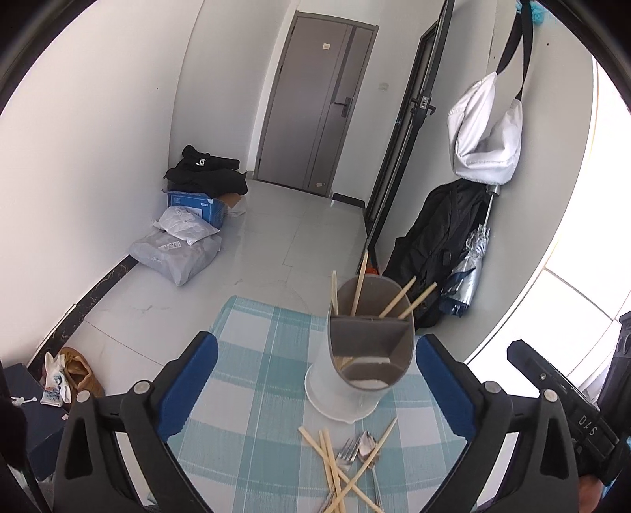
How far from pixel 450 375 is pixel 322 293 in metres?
1.14

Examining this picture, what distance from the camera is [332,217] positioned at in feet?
6.84

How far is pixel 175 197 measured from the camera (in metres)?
1.13

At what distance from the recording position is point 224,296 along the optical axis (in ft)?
3.33

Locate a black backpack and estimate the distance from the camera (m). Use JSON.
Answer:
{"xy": [438, 237], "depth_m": 0.508}

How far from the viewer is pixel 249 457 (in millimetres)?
221

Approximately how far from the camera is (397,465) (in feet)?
0.79

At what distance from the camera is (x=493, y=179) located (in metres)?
0.41

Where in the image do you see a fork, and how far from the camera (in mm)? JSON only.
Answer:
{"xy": [344, 450], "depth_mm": 256}

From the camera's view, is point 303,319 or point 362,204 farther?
point 362,204

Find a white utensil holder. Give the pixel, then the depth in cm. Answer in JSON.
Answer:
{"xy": [339, 379], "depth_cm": 24.0}

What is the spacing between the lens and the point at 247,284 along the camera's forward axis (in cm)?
111.6

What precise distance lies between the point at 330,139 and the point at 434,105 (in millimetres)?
1491

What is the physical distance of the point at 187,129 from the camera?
110.3 centimetres

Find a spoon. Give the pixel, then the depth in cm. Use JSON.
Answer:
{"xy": [367, 444], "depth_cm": 26.3}

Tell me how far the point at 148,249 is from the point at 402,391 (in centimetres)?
113.0

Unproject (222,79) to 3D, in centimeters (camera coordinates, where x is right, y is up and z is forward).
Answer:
(-62.4, 128.3, 117.8)

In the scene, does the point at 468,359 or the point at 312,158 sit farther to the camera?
the point at 312,158

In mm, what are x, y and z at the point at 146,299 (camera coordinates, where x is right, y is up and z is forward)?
(-718, -127, 851)

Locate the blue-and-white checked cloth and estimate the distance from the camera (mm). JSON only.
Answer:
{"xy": [256, 395], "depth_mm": 299}

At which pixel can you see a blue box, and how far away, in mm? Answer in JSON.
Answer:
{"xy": [193, 205], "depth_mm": 1171}

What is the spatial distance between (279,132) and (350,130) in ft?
2.35

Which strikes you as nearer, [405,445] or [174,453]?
[174,453]
